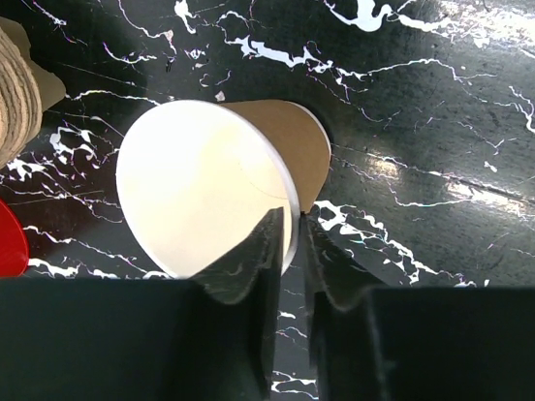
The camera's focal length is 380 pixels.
The approach-axis offset between the TCP and the red plastic cup @ 5,236 is 8.3 cm.
To line the gripper up with the red plastic cup @ 5,236, it needs to move 25.0 cm to the left.
